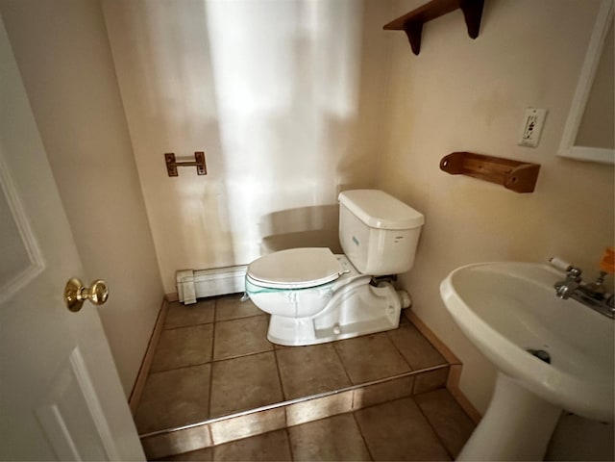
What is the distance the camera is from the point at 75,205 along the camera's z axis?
2.95 feet

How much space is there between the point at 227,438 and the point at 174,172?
1.29 m

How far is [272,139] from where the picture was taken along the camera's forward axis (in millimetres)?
1637

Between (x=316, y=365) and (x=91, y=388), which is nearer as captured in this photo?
(x=91, y=388)

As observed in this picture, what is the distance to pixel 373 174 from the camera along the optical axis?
1864 millimetres

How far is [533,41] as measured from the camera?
86 centimetres

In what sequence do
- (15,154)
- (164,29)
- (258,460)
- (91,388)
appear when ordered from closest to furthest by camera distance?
1. (15,154)
2. (91,388)
3. (258,460)
4. (164,29)

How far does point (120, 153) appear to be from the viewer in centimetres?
131

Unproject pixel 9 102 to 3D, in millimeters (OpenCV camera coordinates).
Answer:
(-475, -204, 461)

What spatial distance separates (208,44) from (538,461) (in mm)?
2084

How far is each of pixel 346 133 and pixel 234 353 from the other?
1363 millimetres

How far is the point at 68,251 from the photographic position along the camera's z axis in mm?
592

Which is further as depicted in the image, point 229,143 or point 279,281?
point 229,143

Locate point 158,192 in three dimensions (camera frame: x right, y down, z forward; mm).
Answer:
(-832, -217, 1611)

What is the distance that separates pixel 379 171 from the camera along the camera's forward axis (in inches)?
72.3

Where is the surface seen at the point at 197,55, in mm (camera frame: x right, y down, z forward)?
(-538, -858, 1416)

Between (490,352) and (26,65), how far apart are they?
1319 millimetres

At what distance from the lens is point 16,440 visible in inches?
17.2

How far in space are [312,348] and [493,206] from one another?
104 centimetres

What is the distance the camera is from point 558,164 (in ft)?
2.72

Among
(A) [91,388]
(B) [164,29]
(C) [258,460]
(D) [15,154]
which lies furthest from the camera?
(B) [164,29]

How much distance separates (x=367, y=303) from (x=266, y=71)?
4.41 feet
